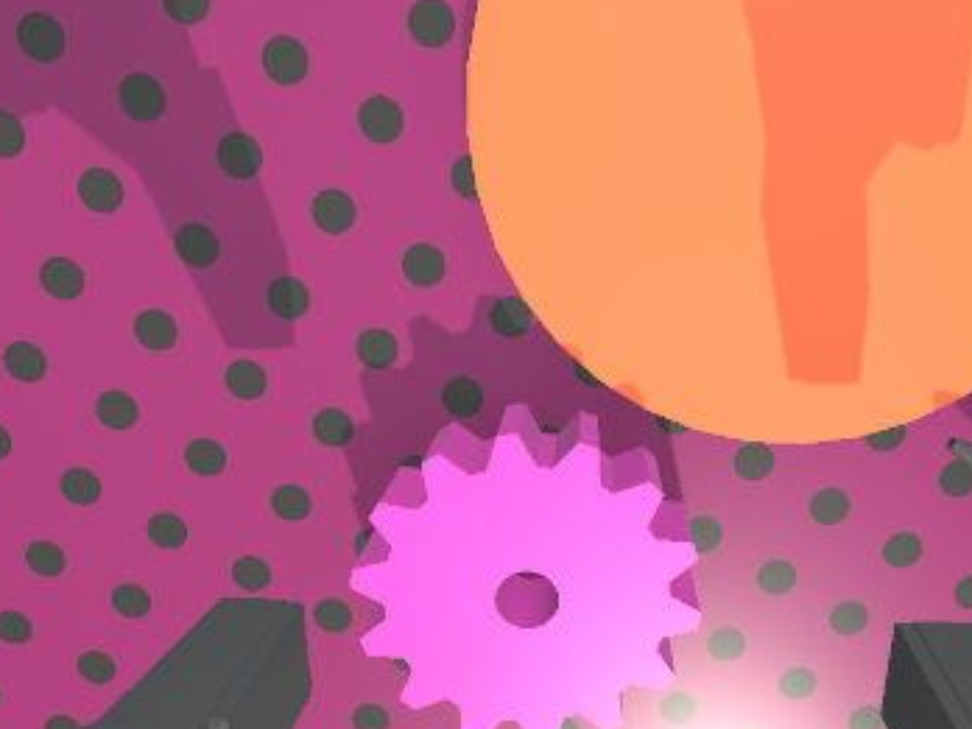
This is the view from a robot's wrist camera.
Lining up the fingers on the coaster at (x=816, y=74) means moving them 27 millimetres right and 64 millimetres up.
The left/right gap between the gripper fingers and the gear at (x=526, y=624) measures 10 millimetres left.
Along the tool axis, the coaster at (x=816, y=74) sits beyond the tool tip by 29 millimetres.
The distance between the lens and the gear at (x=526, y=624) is 112 millimetres.
